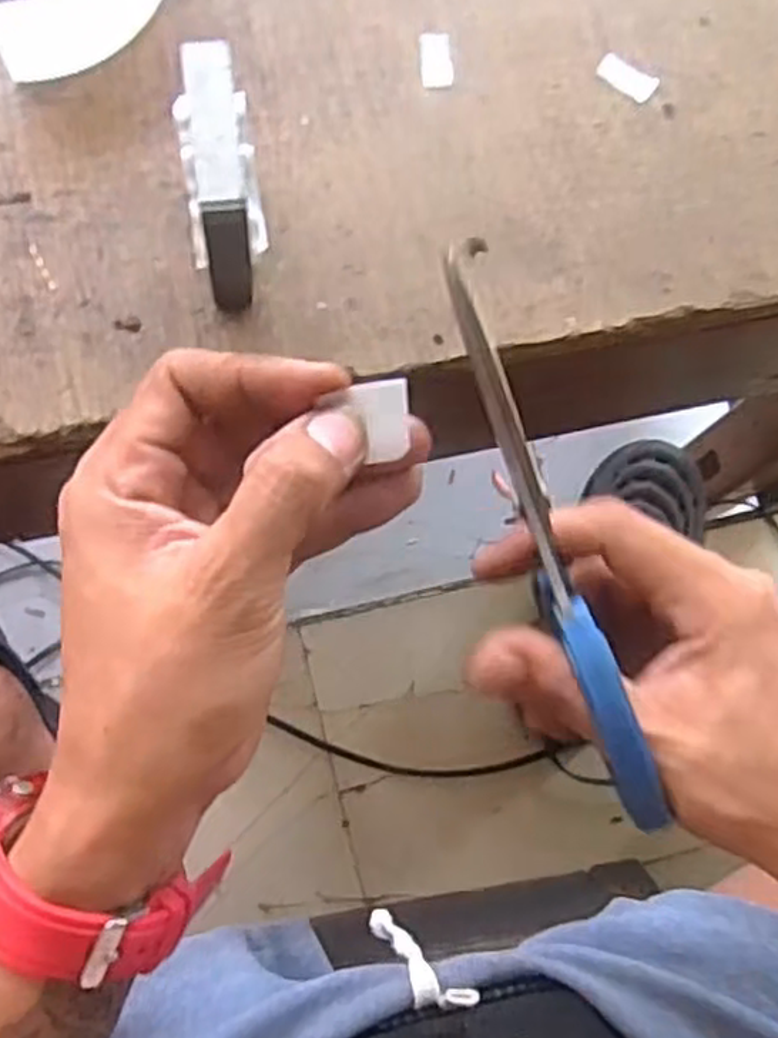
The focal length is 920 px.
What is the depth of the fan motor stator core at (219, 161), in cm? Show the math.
Edges: (196, 41), (241, 316)
Physical size ~ 9.2 cm
Size in pixels = sqrt((241 - 196)**2 + (316 - 41)**2) = 279 px
Depth = focal length * physical size / size in pixels = 920 * 9.2 / 279 = 30.3 cm
